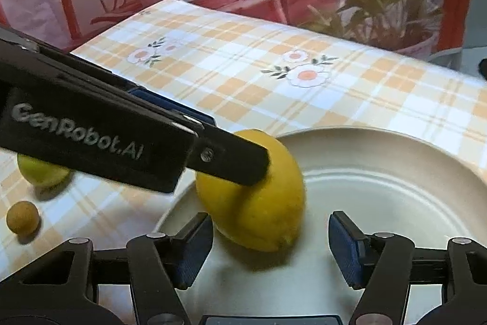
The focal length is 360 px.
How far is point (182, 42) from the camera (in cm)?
41.6
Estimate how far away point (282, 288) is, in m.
0.17
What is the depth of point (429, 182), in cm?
19.1
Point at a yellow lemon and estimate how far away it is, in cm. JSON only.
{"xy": [261, 216], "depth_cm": 15.8}
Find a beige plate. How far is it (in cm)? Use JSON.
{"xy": [393, 182], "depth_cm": 20.4}
